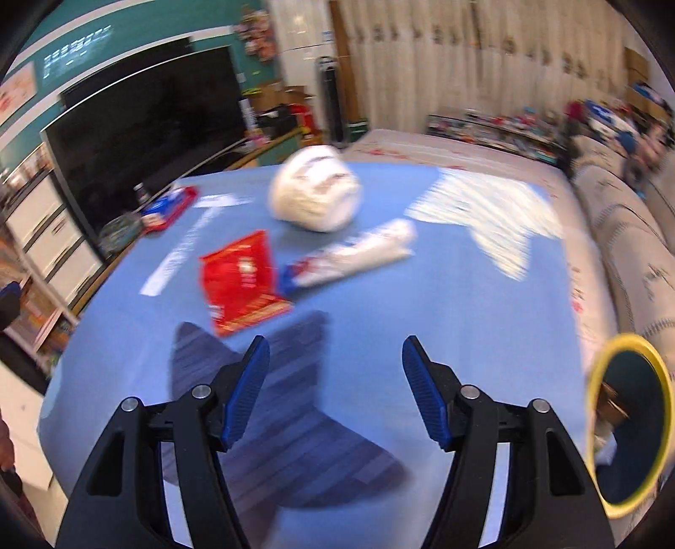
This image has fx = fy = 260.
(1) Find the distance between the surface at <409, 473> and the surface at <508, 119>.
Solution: 262.9 centimeters
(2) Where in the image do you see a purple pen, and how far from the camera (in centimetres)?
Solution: not in this picture
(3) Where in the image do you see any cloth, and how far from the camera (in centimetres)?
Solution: <422, 304>, 19.8 centimeters
